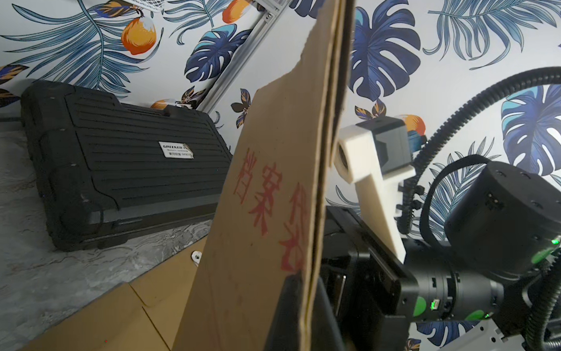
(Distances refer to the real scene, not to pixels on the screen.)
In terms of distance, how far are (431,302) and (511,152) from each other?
0.620 m

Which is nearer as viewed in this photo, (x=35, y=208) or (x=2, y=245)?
(x=2, y=245)

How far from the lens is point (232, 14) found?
677 millimetres

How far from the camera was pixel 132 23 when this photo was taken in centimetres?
51.3

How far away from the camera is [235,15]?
0.686 metres

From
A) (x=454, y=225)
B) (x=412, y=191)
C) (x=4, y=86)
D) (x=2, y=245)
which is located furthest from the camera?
(x=4, y=86)

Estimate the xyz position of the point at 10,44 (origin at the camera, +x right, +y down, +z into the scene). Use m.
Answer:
(-0.398, -0.184, 0.414)

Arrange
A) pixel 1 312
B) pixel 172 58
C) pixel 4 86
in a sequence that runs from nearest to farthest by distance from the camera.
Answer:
pixel 1 312 < pixel 4 86 < pixel 172 58

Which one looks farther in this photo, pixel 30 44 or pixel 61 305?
pixel 30 44

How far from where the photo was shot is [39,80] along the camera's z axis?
1.518ft

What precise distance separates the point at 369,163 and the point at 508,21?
69.4cm

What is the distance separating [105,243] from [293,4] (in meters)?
0.710

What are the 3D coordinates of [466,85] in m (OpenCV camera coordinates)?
(0.464, -0.209, 0.603)

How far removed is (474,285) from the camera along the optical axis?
0.642 feet

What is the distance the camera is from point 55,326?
1.197 ft

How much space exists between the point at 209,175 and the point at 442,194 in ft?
1.929

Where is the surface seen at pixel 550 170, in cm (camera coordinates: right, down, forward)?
(63.0, -1.0, 57.0)

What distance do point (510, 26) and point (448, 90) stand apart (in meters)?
0.183

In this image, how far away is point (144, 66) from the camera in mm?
624

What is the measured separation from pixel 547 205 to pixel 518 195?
1.9cm

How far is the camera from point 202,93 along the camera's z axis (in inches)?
35.57

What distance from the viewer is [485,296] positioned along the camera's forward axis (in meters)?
0.198

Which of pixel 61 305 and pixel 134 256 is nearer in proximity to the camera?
pixel 61 305
